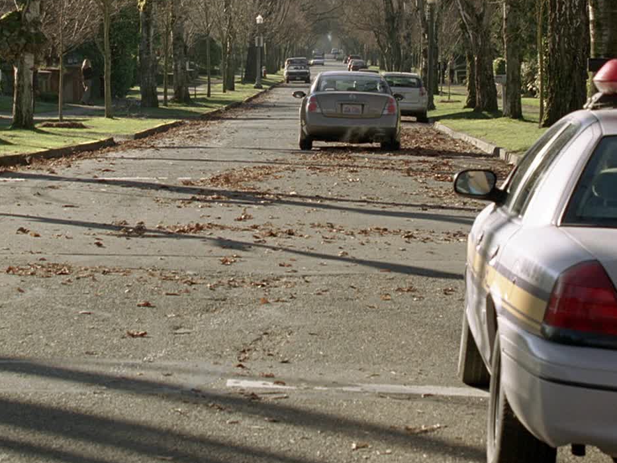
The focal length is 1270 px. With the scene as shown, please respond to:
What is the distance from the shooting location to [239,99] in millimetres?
55197

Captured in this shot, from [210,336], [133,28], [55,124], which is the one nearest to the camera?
[210,336]

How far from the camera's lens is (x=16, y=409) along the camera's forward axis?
5.92 metres

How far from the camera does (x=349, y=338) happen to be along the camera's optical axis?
25.3 ft

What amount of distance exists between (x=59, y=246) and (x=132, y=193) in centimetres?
448

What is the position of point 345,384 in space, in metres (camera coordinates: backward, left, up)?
(-6.56, -0.19, -0.79)

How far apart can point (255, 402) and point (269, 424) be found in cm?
41

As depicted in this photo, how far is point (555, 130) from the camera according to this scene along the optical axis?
5.85m

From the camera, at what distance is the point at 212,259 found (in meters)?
10.6

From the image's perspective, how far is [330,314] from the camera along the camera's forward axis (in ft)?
27.6

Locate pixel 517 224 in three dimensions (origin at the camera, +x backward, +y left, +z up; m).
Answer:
(-5.16, -0.85, 0.03)

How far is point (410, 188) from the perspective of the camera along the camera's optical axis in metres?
17.1

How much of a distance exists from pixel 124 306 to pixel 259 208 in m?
5.80

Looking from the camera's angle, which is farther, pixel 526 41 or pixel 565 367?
pixel 526 41

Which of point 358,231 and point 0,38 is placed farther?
point 0,38

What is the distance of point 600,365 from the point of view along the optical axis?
13.3 feet

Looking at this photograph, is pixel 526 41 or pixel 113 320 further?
pixel 526 41

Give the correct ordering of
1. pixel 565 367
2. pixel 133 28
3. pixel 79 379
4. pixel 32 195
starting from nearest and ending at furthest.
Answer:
pixel 565 367, pixel 79 379, pixel 32 195, pixel 133 28

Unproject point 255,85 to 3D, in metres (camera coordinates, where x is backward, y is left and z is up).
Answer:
(-76.08, 3.15, 8.72)

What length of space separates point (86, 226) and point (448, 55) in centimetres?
6092

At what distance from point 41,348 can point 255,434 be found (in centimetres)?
213

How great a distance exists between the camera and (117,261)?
10.4m

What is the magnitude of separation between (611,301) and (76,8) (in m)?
36.5
